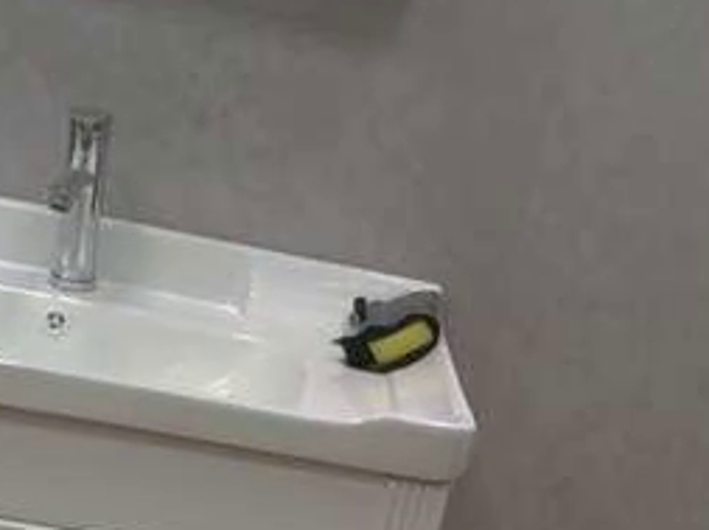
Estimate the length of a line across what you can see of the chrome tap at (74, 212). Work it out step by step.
Real size ~ 19.2 cm
Opposite edges: (67, 290), (84, 111)
Size in the image = sqrt((84 - 67)**2 + (290 - 111)**2) = 180 px
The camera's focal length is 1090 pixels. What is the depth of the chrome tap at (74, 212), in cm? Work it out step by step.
Distance from the camera = focal length * real size / size in the image = 1090 * 19.2 / 180 = 116.3 cm
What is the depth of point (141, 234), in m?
1.230
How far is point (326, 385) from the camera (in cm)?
107.4
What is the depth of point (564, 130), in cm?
126.6
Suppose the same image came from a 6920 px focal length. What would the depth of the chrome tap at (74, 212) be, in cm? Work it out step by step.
Distance from the camera = focal length * real size / size in the image = 6920 * 19.2 / 180 = 738.1 cm
